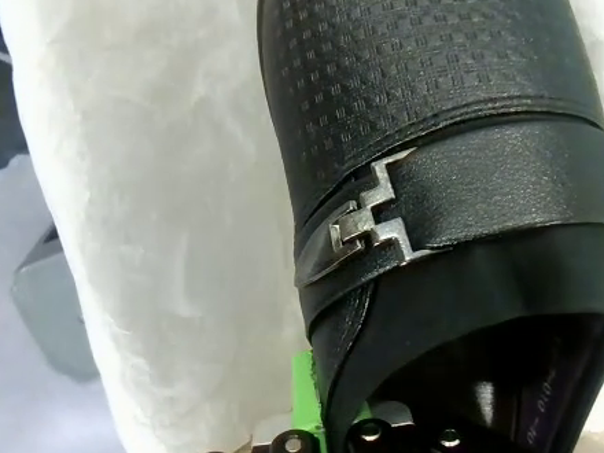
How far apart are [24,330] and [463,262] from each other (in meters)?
1.459

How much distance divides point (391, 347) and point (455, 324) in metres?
0.014

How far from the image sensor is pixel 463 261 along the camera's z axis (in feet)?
0.318

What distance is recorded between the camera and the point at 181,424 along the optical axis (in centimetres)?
20.8

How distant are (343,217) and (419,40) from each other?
1.74 inches

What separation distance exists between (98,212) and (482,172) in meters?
0.139

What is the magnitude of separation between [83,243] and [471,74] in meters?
0.147

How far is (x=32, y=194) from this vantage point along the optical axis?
1136 mm

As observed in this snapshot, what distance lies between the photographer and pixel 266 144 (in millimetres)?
199

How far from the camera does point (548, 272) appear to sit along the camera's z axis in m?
0.094

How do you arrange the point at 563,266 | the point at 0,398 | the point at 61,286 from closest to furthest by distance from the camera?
1. the point at 563,266
2. the point at 61,286
3. the point at 0,398

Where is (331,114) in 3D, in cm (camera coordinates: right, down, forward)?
(0.7, -2.6, 11.5)

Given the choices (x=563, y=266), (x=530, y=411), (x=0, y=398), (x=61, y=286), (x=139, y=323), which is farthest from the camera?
(x=0, y=398)

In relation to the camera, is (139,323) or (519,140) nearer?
(519,140)

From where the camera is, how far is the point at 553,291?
0.306 ft

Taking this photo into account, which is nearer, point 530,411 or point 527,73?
point 527,73

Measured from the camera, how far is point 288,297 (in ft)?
0.700

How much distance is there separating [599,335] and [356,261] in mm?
73

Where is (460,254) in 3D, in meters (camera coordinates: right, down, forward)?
(0.032, 0.005, 0.097)

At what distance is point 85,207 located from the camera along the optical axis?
0.572 ft

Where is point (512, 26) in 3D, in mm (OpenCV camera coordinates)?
(50, -47, 103)

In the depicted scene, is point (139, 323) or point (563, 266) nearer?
point (563, 266)

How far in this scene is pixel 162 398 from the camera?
0.662 ft
